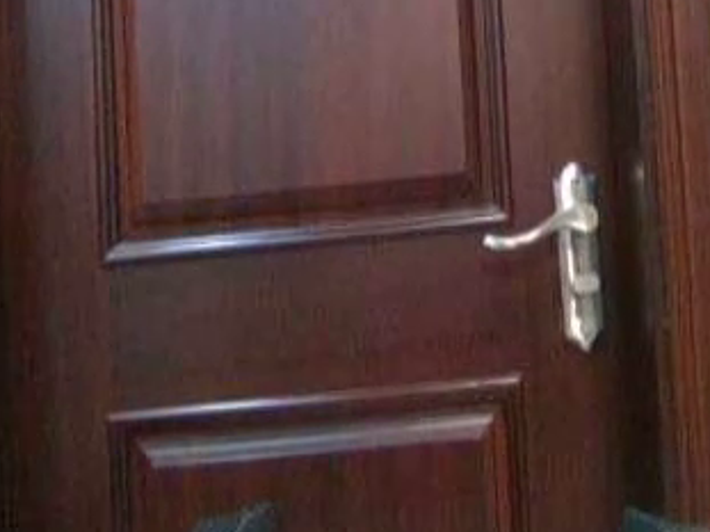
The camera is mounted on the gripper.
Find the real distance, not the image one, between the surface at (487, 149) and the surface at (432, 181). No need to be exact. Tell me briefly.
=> Close to 0.07 meters.
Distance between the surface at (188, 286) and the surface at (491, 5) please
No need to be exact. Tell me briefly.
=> I'd say 0.41 meters.
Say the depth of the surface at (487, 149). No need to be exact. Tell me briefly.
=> About 0.80 meters from the camera.
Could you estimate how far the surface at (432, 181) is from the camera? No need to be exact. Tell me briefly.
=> 0.81 meters, roughly.
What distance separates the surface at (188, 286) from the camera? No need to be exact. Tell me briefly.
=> The depth is 0.83 meters.
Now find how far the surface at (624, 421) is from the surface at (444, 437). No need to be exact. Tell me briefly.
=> Estimated: 0.19 meters.
